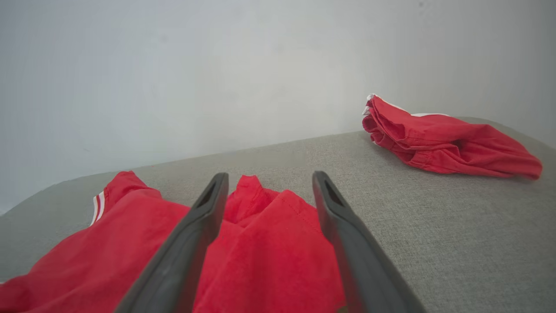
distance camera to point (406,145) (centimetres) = 23.9
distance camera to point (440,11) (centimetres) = 41.0
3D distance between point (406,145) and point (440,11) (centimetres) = 37.3
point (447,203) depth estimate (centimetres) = 20.6
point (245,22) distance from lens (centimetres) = 44.0
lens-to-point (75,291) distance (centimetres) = 15.7
